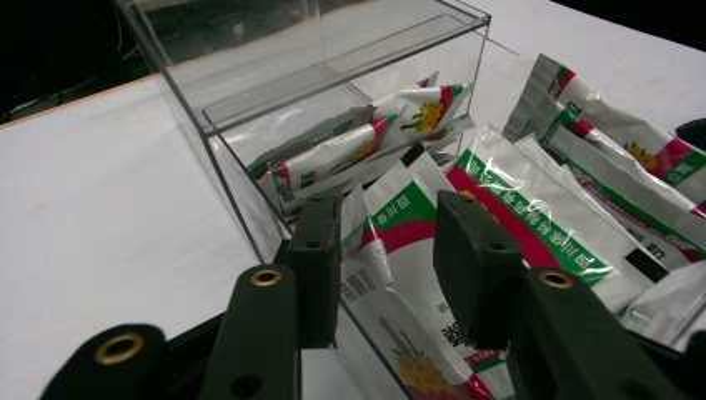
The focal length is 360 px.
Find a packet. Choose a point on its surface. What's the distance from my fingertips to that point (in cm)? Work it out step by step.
Where the fingertips would meet: pixel (383, 224), depth: about 11.4 cm
Packet: pixel (566, 239), depth: about 11.7 cm
Forward = object depth - fingertip depth = 11.7 - 11.4 = 0.3 cm
Right of the fingertips: about 6.0 cm
Down from the fingertips: about 0.5 cm
Distance = sqrt(forward^2 + right^2 + down^2) = sqrt(0.3^2 + 6.0^2 + 0.5^2) = 6.0 cm
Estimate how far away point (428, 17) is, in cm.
21.1
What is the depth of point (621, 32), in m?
0.392
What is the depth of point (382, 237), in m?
0.128
